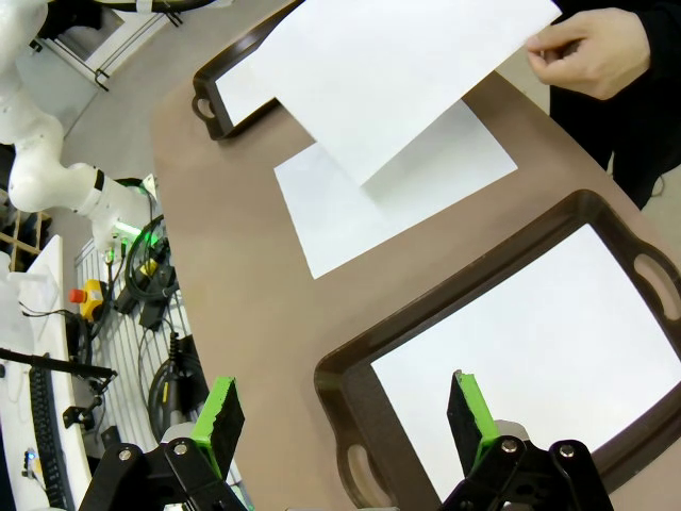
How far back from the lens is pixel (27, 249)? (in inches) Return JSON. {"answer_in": 89.1}
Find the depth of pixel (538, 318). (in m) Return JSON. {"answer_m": 0.365}
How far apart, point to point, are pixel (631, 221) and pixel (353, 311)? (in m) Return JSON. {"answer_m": 0.353}
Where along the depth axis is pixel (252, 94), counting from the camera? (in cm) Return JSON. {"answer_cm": 67.4}
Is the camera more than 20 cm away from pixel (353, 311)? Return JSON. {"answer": true}
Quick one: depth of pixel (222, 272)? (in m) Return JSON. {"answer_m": 0.562}
